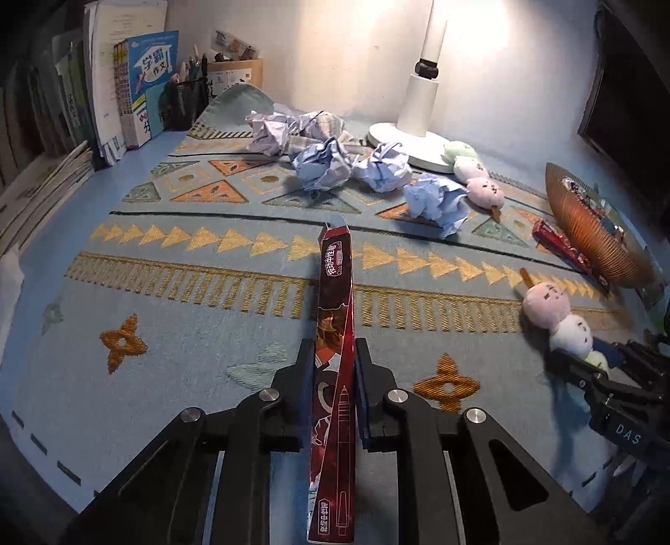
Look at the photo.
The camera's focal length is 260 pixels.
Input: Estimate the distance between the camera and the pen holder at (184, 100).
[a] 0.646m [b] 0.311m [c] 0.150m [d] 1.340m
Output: [b]
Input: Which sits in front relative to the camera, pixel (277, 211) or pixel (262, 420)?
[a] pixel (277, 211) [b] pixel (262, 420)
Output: [b]
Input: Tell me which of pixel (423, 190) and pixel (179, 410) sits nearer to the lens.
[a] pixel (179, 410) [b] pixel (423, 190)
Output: [a]
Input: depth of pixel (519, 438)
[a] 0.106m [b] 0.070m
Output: [a]
